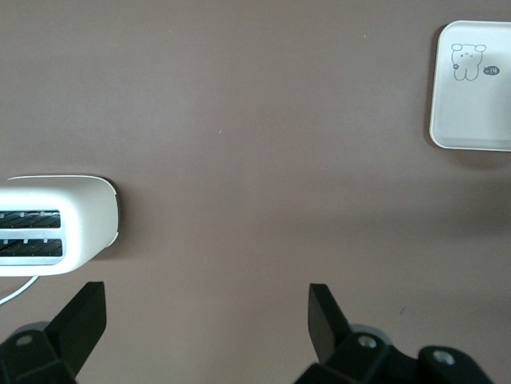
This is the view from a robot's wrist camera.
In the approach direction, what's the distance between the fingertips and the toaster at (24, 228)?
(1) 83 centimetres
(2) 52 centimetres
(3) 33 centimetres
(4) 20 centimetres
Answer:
3
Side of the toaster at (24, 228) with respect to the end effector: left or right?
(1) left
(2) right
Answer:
1
